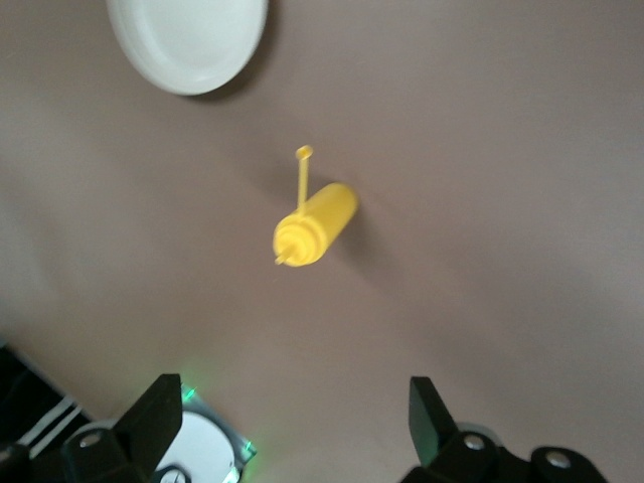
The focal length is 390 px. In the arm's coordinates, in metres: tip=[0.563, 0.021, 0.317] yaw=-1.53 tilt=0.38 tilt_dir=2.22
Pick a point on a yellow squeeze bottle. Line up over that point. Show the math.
Yellow squeeze bottle: pixel (307, 231)
Where the gripper would land: (397, 209)
Offset right in the image ≈ -0.059 m
Offset up in the image ≈ 0.010 m (measured parallel to the ground, though from here the point appears below the landing spot)
Image right, in the arm's axes = (cos(yaw), sin(yaw)) = (cos(-1.53), sin(-1.53)) = (0.041, -0.999)
Image up, in the arm's axes = (-sin(yaw), cos(yaw)) = (0.999, 0.041)
Move = offset right * image right + offset up * image up = -0.059 * (0.041, -0.999) + 0.010 * (0.999, 0.041) = (0.008, 0.059) m
Goal = tip + move = (0.563, 0.021) + (0.008, 0.059) = (0.571, 0.080) m
Distance to move = sqrt(0.008^2 + 0.059^2) = 0.060 m
Lined up already (within 0.02 m)? 0.060 >= 0.02, so no
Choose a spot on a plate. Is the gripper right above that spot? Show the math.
Plate: pixel (188, 45)
Where the gripper would land: (397, 209)
Offset right in the image ≈ -0.256 m
Offset up in the image ≈ 0.185 m
Image right, in the arm's axes = (cos(yaw), sin(yaw)) = (cos(-1.53), sin(-1.53)) = (0.041, -0.999)
Image up, in the arm's axes = (-sin(yaw), cos(yaw)) = (0.999, 0.041)
Move = offset right * image right + offset up * image up = -0.256 * (0.041, -0.999) + 0.185 * (0.999, 0.041) = (0.174, 0.263) m
Goal = tip + move = (0.563, 0.021) + (0.174, 0.263) = (0.737, 0.284) m
Distance to move = sqrt(0.174^2 + 0.263^2) = 0.315 m
Lined up (within 0.02 m)? 0.315 >= 0.02, so no
